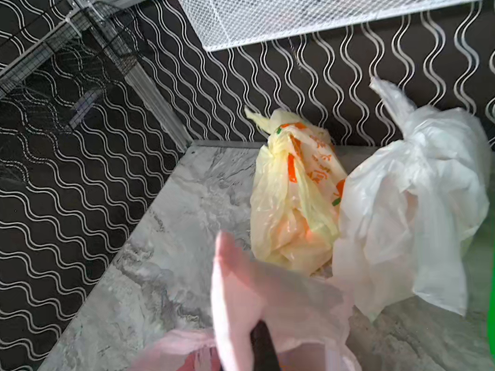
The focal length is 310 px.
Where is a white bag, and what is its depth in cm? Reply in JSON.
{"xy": [416, 202], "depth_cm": 35.9}
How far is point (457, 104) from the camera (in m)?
0.513
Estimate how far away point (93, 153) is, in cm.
75.5
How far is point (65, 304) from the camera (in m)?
0.717
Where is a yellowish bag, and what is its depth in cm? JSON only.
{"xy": [300, 175], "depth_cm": 42.8}
